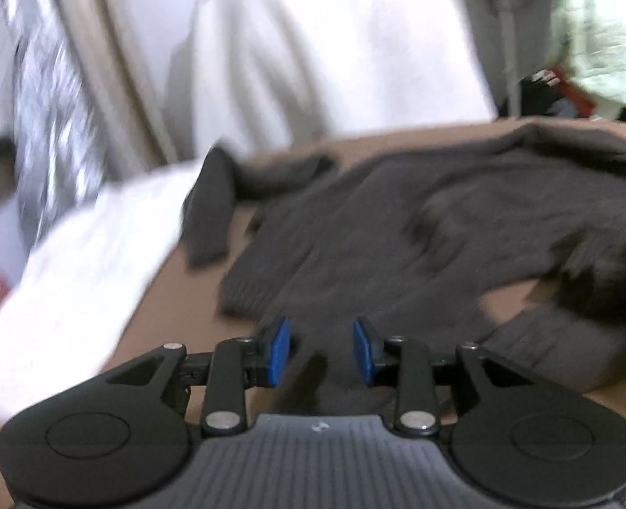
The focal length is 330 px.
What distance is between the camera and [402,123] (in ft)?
2.64

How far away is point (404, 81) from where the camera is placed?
75.0 cm

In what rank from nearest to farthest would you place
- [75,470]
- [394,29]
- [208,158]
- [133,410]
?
[75,470] → [133,410] → [208,158] → [394,29]

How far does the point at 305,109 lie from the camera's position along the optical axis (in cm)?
84.2

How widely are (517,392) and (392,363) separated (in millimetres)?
42

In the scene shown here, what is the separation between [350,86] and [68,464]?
87.6 cm

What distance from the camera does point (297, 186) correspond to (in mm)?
479

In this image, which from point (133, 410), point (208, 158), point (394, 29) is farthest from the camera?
point (394, 29)

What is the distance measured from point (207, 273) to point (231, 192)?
0.437 feet

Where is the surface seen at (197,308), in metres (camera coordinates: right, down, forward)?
(-0.132, 0.061, 0.360)

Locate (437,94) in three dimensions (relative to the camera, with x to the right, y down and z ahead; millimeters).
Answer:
(324, -422, 756)

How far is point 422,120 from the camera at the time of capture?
0.79m

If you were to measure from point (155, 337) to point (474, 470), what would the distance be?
364mm

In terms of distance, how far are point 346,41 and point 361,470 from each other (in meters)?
0.88

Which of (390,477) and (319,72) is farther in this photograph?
(319,72)

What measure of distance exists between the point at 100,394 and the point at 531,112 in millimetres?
1355

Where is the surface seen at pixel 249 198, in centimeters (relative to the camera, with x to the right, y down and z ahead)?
(-9.7, -8.6, 49.5)

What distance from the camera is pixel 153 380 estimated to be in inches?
2.91

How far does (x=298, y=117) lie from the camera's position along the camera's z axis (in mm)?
867

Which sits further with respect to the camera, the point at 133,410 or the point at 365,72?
the point at 365,72

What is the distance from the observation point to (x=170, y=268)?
0.43m

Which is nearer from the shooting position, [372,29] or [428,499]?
[428,499]

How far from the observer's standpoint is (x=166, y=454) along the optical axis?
4.9cm
